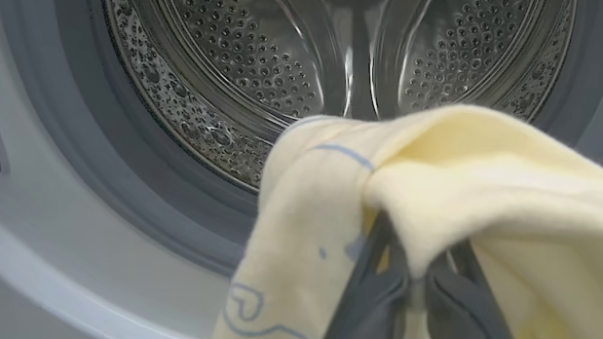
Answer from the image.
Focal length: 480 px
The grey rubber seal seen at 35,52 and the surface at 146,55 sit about 0.09 meters from each other.
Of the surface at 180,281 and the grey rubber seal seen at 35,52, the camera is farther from the surface at 180,281.
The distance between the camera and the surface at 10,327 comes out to 0.33 meters.
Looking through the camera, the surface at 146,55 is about 0.33 meters away.
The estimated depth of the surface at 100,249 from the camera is 0.31 meters.
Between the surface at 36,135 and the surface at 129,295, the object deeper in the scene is the surface at 129,295.
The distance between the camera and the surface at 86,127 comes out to 0.27 meters.
